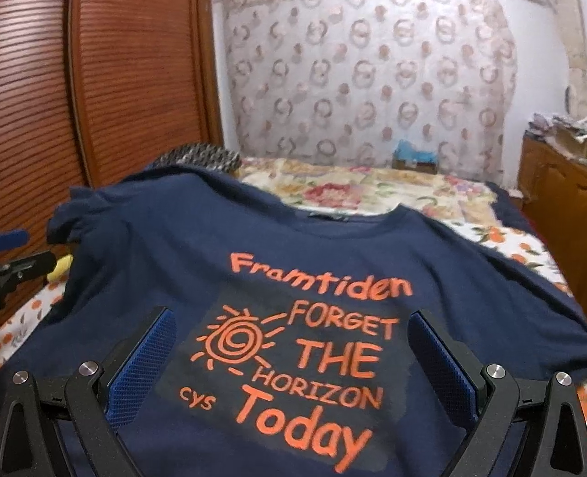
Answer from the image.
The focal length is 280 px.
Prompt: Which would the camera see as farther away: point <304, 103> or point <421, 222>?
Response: point <304, 103>

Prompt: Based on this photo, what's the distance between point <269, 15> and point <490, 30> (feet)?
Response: about 5.4 ft

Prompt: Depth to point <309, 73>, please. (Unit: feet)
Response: about 6.0 ft

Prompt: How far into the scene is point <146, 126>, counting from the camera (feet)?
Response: about 3.1 ft

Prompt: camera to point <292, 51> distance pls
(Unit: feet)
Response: about 5.8 ft

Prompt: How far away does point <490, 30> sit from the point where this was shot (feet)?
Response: about 3.9 ft

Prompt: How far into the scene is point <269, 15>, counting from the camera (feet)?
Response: about 5.4 ft

